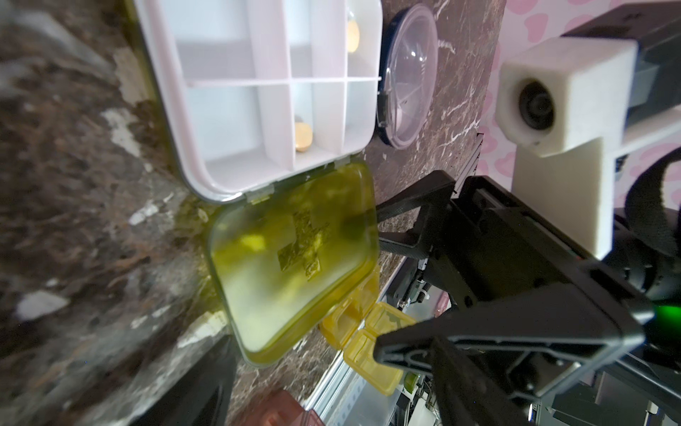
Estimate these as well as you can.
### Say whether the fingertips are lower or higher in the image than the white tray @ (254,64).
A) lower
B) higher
A) lower

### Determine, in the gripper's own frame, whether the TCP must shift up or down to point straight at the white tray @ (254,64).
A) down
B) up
B) up

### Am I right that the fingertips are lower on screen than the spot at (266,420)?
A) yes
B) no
B) no

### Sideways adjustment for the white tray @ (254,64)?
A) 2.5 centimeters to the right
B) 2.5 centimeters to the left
B) 2.5 centimeters to the left

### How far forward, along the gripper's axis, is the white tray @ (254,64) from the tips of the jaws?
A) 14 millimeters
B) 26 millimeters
B) 26 millimeters

